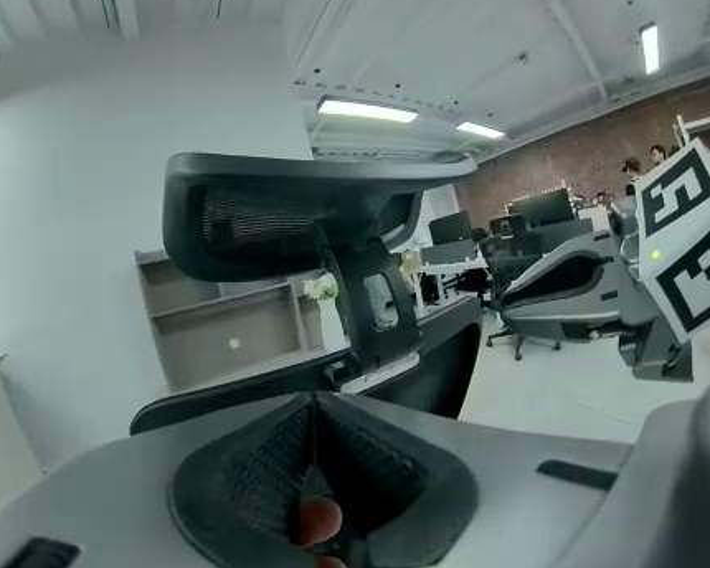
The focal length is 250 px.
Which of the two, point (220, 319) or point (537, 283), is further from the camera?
point (220, 319)

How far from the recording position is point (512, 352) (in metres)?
2.070

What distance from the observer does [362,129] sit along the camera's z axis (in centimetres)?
318.5

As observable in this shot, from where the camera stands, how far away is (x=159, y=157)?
0.876 m

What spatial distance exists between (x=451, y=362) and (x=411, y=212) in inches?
10.39

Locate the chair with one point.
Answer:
(296, 213)

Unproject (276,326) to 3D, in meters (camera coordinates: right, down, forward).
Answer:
(-0.372, 0.206, 1.144)

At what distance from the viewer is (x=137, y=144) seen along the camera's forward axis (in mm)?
813

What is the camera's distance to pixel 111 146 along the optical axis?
0.740 meters

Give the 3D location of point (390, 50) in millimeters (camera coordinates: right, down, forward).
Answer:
(420, -2188, 1839)

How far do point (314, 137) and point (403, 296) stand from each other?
3488 millimetres

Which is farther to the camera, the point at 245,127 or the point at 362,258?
the point at 245,127

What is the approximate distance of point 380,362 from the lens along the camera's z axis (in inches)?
8.44

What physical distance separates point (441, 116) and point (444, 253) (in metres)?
2.027

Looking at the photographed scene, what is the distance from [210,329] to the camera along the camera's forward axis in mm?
995

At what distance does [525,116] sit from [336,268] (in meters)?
5.701

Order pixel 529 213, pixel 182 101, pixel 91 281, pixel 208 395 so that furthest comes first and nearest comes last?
pixel 529 213 → pixel 182 101 → pixel 91 281 → pixel 208 395

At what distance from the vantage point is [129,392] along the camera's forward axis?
0.747 meters
